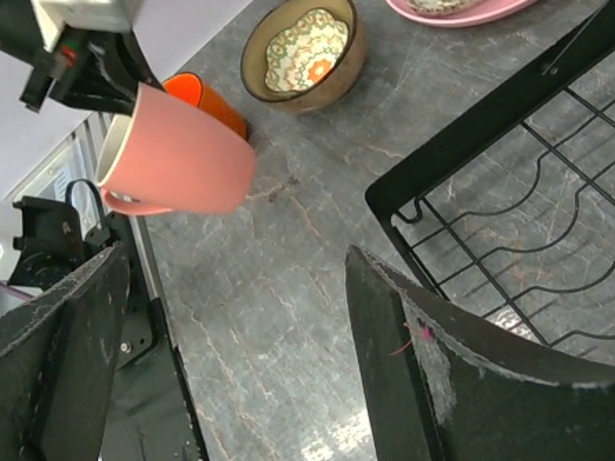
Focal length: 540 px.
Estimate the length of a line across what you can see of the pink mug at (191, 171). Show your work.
Actual size ≈ 12.4 cm
Edges: (105, 137), (245, 193)
Size in the image = sqrt((245 - 105)^2 + (193 - 137)^2) = 151 px
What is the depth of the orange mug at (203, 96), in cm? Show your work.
Actual size ≈ 9.5 cm
Edges: (172, 77), (246, 122)
Size in the image = sqrt((246 - 172)^2 + (122 - 77)^2) = 87 px
Distance from the camera = focal length * actual size / size in the image = 540 * 9.5 / 87 = 59.0 cm
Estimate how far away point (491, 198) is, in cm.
41.1
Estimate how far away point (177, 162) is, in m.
0.383
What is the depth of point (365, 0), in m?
0.579
